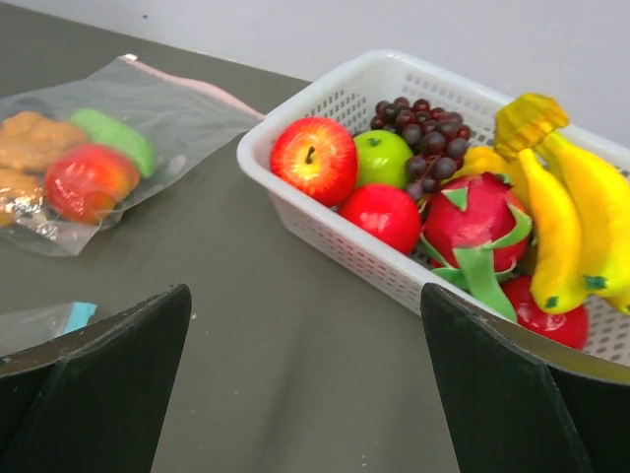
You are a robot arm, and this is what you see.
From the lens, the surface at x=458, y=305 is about 11.7 cm away.
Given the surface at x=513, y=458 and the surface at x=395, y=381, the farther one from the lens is the surface at x=395, y=381.
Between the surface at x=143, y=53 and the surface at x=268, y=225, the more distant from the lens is the surface at x=143, y=53.
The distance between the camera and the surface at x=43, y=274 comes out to 35.4 cm.
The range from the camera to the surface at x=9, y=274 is 35.2 cm.
